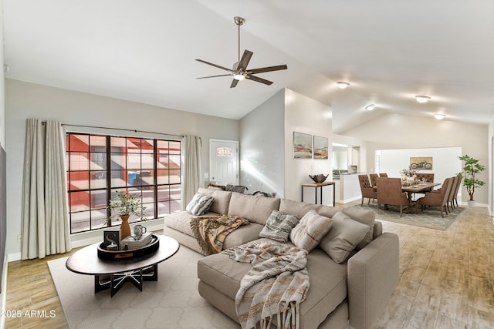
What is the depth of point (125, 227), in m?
2.793
